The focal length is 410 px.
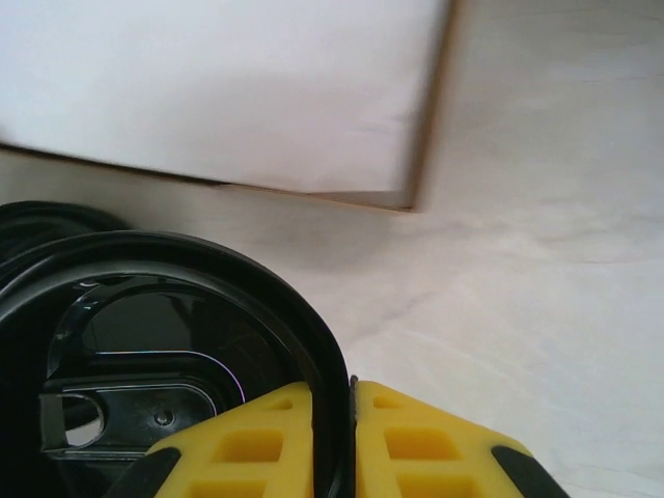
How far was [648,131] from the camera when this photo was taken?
0.167 metres

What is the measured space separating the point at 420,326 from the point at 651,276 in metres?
0.099

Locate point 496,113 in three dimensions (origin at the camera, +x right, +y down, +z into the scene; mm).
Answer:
(71, -58, 171)

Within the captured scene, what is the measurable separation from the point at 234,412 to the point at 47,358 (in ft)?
0.186

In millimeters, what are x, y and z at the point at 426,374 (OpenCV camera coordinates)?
(44, 55, 181)

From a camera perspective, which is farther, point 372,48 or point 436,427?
point 372,48

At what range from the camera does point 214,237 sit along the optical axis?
0.182 metres

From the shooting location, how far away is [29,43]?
0.140 m

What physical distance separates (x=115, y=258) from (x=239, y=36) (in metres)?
0.090

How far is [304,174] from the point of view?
0.132 metres

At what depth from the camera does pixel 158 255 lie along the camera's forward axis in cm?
8.2

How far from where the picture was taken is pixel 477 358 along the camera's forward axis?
17.9 centimetres

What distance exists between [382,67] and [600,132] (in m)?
0.104

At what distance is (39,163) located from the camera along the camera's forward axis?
0.184 metres

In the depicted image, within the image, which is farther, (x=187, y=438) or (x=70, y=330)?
(x=70, y=330)

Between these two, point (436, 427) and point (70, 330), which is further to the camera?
point (70, 330)

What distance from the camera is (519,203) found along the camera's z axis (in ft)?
0.567

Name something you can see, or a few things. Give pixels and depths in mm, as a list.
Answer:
- black lid (156,353): 103 mm
